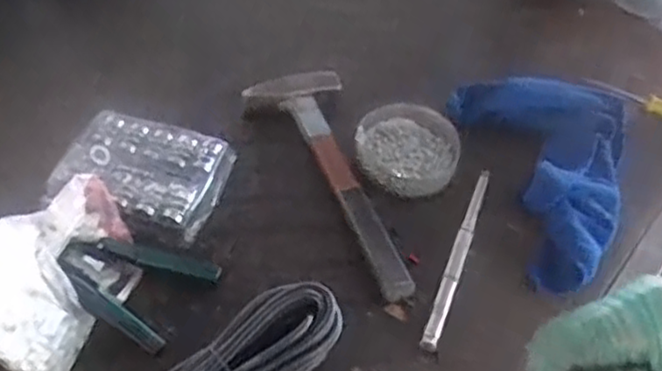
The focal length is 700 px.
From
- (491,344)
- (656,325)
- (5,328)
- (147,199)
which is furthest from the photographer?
(147,199)

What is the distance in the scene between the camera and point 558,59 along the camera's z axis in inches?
45.70

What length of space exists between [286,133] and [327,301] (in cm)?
26.7

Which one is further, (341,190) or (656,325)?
(341,190)

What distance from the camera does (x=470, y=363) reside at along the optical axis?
67.4cm

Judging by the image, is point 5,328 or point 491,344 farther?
point 491,344

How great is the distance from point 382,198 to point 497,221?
0.142 m

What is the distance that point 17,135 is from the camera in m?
0.850

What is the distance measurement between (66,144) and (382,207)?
375mm

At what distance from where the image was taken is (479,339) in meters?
0.681

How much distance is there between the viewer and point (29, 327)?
62.0cm

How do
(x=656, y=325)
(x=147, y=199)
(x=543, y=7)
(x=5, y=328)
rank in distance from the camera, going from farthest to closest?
(x=543, y=7)
(x=147, y=199)
(x=5, y=328)
(x=656, y=325)

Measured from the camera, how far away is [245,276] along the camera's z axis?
73.2cm

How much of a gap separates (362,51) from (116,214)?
1.580ft

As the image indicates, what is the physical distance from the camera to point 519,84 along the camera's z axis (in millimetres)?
902

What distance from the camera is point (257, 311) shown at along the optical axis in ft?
2.064

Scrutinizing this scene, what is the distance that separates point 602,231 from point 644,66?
17.02 inches

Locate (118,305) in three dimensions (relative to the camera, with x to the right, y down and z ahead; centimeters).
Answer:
(-19.7, 11.2, 65.1)

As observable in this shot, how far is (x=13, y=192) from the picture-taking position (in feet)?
2.535

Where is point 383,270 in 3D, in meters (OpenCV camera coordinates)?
(0.054, 0.087, 0.712)

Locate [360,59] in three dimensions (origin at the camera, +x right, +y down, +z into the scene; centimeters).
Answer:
(4.4, -18.9, 104.6)

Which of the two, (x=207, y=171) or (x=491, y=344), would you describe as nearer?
(x=491, y=344)

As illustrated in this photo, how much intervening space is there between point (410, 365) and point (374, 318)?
61mm
